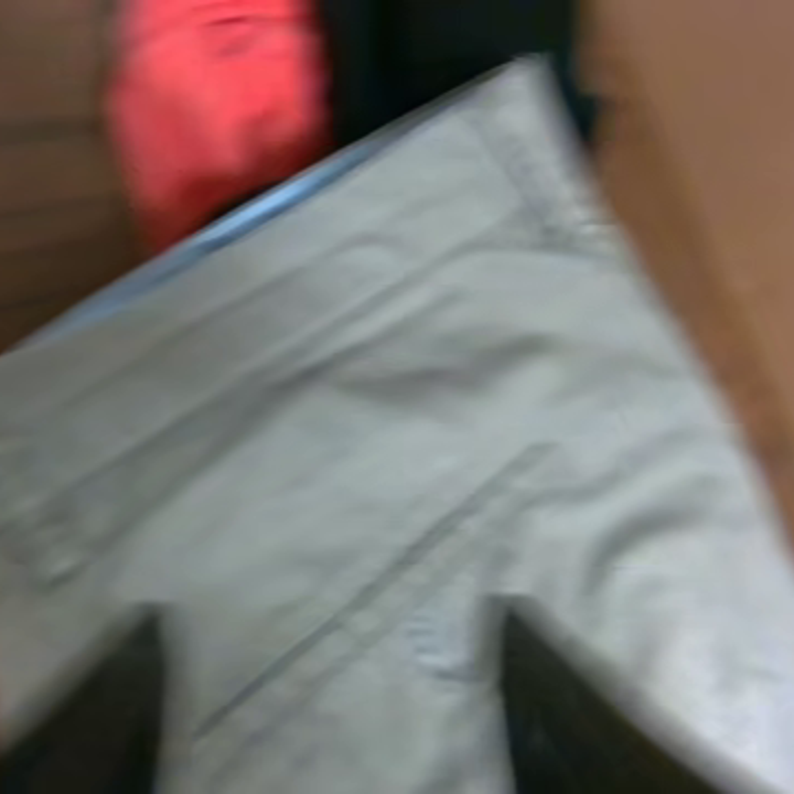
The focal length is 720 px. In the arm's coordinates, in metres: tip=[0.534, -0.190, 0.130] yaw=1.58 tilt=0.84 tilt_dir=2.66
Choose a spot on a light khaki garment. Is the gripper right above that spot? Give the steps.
Light khaki garment: at (389, 426)
Where the gripper would land: (112, 626)
Offset right in the picture ≈ 0.065 m
Offset up in the picture ≈ 0.057 m
Picture right, in the arm's axes = (cos(yaw), sin(yaw)) = (cos(1.58), sin(1.58)) = (-0.009, 1.000)
Picture up, in the arm's axes = (-sin(yaw), cos(yaw)) = (-1.000, -0.009)
Move = offset right * picture right + offset up * picture up = 0.065 * (-0.009, 1.000) + 0.057 * (-1.000, -0.009) = (-0.058, 0.064) m
Target = tip + move = (0.534, -0.190) + (-0.058, 0.064) = (0.476, -0.126) m
Distance to move = sqrt((-0.058)^2 + 0.064^2) = 0.086 m
Lined up (within 0.02 m)? 0.086 >= 0.02, so no
